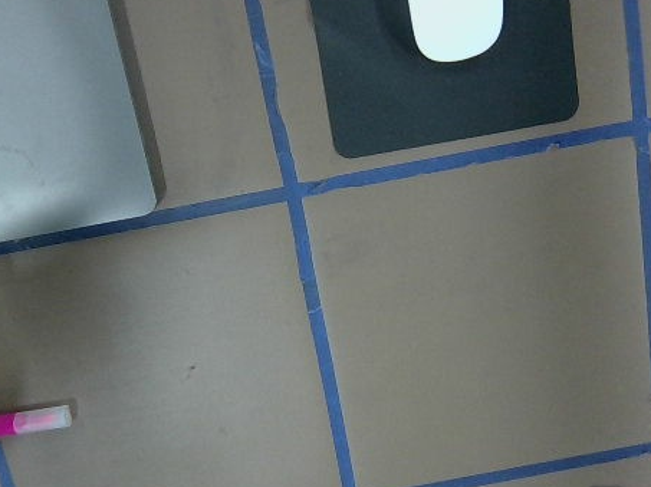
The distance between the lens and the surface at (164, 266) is 46.3 cm.
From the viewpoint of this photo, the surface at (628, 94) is 45.0 cm away.
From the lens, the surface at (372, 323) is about 47.5 cm away.
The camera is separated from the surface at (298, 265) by 46.5 cm.
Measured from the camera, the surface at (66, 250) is 45.9 cm away.
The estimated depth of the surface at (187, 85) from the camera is 44.1 cm.
